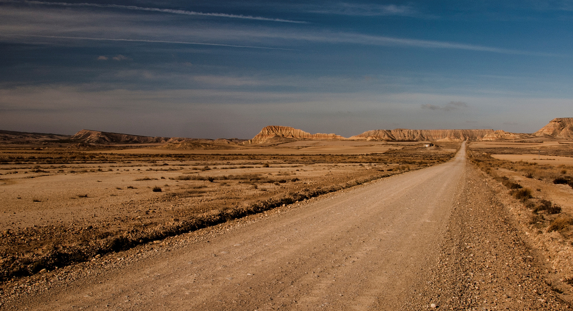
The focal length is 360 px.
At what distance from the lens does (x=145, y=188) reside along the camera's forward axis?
75.9 feet

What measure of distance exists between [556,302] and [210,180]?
81.7 ft

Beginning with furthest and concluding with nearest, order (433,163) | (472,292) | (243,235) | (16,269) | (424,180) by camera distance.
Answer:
1. (433,163)
2. (424,180)
3. (243,235)
4. (16,269)
5. (472,292)

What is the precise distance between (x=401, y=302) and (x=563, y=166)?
170 ft

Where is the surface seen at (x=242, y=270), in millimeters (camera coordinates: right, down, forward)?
(-833, 2239, 6838)

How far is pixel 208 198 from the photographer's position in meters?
18.4

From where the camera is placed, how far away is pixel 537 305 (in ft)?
17.8

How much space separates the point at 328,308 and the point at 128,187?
20735 mm

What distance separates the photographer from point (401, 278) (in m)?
6.49

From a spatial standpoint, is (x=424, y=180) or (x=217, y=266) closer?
(x=217, y=266)

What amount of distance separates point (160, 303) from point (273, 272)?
6.89 feet

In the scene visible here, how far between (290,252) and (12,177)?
98.5ft

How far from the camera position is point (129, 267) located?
7.25m

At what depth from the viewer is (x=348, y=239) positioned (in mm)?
9226

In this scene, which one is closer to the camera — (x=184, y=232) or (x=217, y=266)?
(x=217, y=266)

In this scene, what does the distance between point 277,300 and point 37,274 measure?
491cm

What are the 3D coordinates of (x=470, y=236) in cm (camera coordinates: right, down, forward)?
(532, 234, 982)

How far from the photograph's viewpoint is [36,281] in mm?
6615

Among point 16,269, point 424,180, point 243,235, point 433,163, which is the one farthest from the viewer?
point 433,163

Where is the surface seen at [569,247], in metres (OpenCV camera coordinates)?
(7.32, 2.39, 8.61)

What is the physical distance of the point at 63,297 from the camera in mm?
5753

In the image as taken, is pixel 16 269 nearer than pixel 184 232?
Yes

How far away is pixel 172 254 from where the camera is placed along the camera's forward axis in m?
8.11
